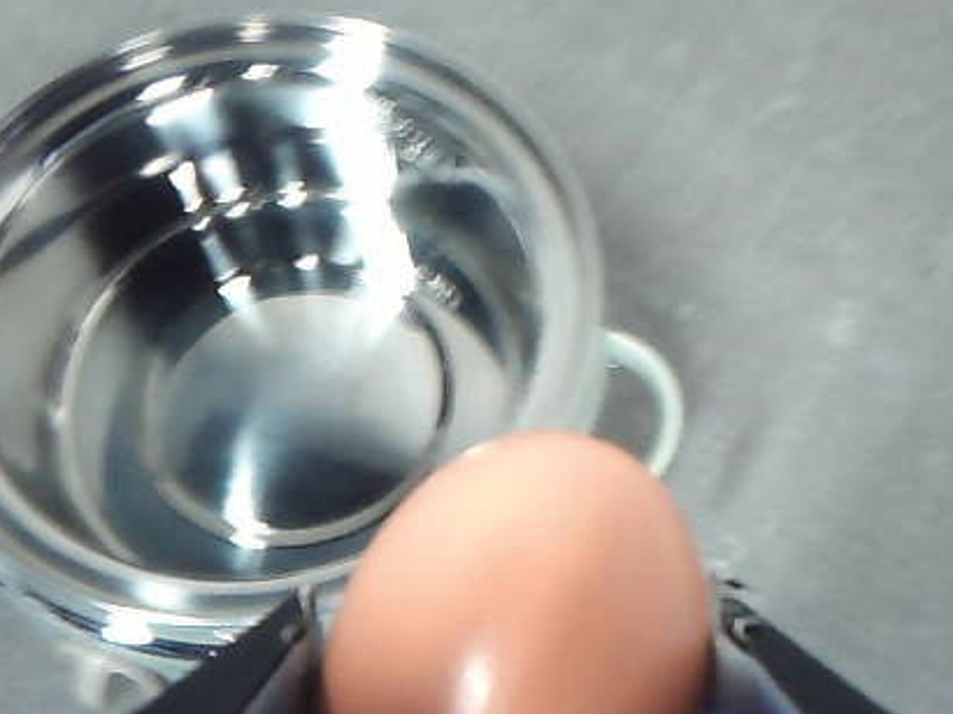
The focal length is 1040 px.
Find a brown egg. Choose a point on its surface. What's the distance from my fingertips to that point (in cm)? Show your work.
Where the fingertips would meet: pixel (510, 615), depth: about 13.4 cm
Brown egg: pixel (517, 666), depth: about 10.1 cm
Forward = object depth - fingertip depth = 10.1 - 13.4 = -3.3 cm
Right of the fingertips: about 0.1 cm
Down from the fingertips: about -0.2 cm
Distance = sqrt(forward^2 + right^2 + down^2) = sqrt((-3.3)^2 + 0.1^2 + (-0.2)^2) = 3.3 cm
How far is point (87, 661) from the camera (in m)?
0.34
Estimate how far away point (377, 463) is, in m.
0.45
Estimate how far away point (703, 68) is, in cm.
57.0
